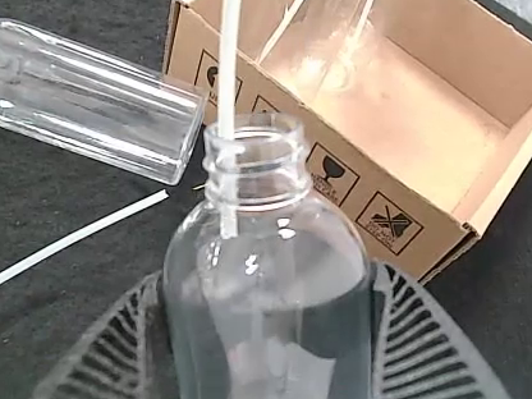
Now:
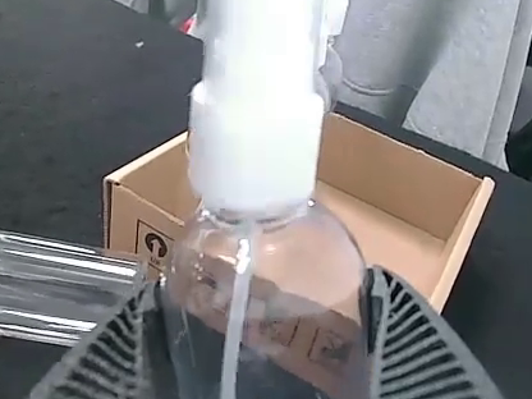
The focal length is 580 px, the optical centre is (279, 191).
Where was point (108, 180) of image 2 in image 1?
[176, 1]
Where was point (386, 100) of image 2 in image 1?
out of view
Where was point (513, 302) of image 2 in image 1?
out of view
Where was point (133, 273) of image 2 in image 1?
[189, 104]
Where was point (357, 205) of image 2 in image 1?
[424, 73]
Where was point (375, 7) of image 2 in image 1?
out of view
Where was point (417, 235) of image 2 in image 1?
[481, 116]
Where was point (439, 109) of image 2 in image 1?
out of view
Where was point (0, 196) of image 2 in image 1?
out of view
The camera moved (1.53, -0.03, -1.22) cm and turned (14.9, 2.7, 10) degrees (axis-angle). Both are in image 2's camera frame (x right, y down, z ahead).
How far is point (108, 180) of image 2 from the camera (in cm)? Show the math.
Same point in image 1: (176, 1)
Lens distortion: small
Without the rotation = (176, 1) rotated by (-14.9, -2.7, -10) degrees = (135, 178)
Disparity in x = 135 - 108 = 27 px
Pixels from centre = 135 - 279 = -144 px
Depth = (focal length * move right - pixels from centre * move ahead) / disparity = (580 * 1.53 - (-144) * (-1.22)) / 27 = (887.4 - 175.68) / 27 = 711.72 / 27 = 26.4 cm
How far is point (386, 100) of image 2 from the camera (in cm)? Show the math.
Same point in image 1: out of view, so can't triangulate
Estimated depth ~ 72.7 cm
